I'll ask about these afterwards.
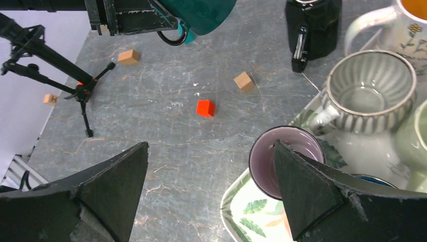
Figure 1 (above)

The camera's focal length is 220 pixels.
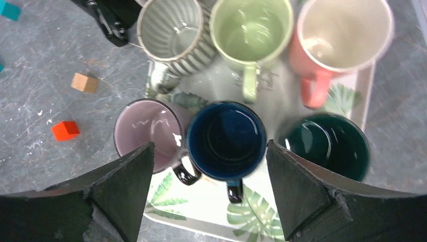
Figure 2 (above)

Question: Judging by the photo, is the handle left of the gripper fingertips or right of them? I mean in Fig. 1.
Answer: Right

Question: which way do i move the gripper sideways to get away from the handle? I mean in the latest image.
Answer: Left

